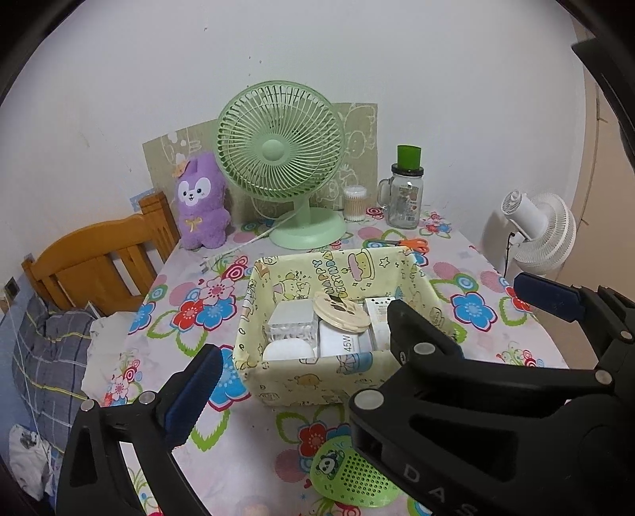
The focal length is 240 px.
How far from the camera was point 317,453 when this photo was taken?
19.6 centimetres

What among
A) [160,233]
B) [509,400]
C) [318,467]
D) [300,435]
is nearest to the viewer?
[509,400]

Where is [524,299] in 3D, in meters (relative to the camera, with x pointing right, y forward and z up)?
(0.135, 0.118, -0.014)

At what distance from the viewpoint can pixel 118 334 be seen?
16.17 inches

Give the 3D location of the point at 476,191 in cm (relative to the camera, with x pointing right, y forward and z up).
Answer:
(50.7, 64.0, 27.8)

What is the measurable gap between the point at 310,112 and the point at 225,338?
1.164 ft

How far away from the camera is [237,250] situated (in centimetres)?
51.3

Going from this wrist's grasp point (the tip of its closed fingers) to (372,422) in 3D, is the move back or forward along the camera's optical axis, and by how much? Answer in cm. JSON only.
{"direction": "back", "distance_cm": 7.9}

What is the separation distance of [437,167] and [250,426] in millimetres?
725

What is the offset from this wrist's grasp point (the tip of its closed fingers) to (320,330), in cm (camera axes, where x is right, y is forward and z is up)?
(0.1, 15.7, -2.8)

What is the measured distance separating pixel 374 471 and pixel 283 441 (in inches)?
3.90

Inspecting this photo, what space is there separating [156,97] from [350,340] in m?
0.673

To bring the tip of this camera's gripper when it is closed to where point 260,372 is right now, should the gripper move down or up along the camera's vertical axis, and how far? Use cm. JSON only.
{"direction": "down", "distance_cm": 4.0}

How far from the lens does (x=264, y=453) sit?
0.202 m

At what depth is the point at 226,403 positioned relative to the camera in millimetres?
247

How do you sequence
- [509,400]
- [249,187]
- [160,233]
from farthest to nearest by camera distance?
[160,233], [249,187], [509,400]

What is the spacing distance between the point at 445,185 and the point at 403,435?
0.743 metres

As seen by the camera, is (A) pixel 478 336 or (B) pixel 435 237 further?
(B) pixel 435 237

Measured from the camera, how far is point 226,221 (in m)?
0.524

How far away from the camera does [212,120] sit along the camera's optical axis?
0.445m

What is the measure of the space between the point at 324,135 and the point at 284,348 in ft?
1.002

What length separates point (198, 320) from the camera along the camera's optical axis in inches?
14.07

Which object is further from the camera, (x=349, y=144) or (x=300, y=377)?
(x=349, y=144)

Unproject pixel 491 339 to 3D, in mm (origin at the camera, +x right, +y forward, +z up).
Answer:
(248, 280, -89)

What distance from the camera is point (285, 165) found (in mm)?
350

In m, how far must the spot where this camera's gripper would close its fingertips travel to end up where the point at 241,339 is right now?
0.104

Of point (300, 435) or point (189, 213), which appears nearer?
point (300, 435)
